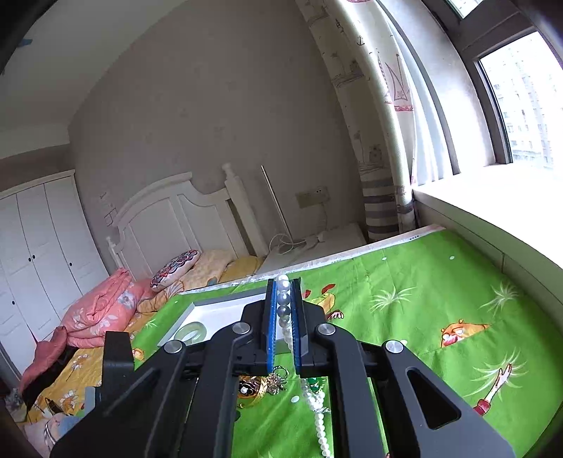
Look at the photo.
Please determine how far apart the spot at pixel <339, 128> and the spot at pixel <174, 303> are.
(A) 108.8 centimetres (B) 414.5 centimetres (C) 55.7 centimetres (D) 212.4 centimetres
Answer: (A)
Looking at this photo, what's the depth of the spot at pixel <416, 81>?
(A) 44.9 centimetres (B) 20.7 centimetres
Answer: (A)
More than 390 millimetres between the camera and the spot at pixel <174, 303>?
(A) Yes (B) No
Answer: (A)
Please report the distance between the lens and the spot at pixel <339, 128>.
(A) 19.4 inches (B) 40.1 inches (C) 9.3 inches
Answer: (B)
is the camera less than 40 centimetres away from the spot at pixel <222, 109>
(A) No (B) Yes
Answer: (A)
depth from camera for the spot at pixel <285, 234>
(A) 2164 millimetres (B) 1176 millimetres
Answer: (B)
